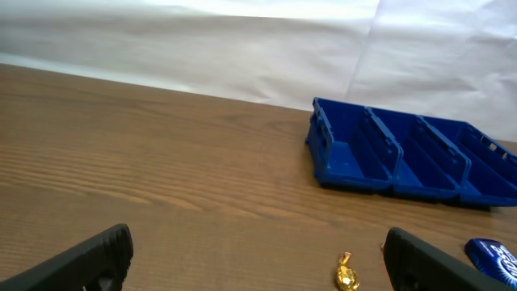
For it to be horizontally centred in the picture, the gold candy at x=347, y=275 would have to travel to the left.
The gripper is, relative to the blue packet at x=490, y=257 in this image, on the left.
